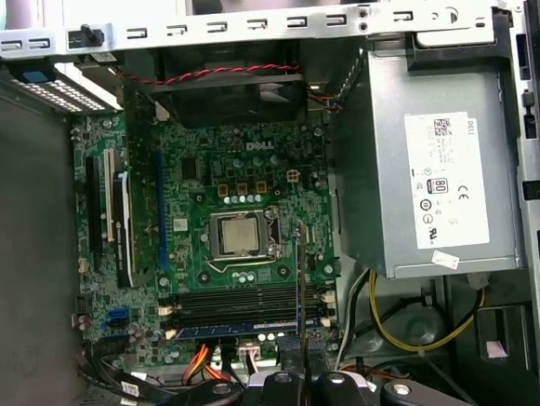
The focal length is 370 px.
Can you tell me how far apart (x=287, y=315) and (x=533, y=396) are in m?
0.191

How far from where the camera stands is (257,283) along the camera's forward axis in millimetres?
351

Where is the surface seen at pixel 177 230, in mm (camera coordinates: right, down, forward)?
(-87, 26, 353)

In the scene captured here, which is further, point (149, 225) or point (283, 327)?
point (283, 327)

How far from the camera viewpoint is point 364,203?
25.1 centimetres

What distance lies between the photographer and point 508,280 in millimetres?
234

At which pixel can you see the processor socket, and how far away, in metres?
[240, 234], 0.348 metres

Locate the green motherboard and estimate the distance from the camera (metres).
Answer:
(214, 175), 0.355 metres

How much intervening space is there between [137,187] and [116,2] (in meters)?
0.212

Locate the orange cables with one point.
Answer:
(204, 360)

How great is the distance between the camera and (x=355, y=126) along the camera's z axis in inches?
10.30

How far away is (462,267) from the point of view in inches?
8.26

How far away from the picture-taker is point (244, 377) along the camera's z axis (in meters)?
0.315

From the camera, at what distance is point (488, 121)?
212 mm

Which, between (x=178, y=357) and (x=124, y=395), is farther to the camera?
(x=178, y=357)

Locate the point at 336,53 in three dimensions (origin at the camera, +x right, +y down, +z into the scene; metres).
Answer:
(0.042, -0.095, 0.231)

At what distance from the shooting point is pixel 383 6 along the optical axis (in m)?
0.202

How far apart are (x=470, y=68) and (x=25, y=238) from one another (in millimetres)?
336

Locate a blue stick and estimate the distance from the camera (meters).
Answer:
(232,330), 0.330 meters

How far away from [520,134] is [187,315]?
0.297 meters

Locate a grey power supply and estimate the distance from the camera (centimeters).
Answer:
[428, 156], 21.2 centimeters

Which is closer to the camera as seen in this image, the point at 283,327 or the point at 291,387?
the point at 291,387
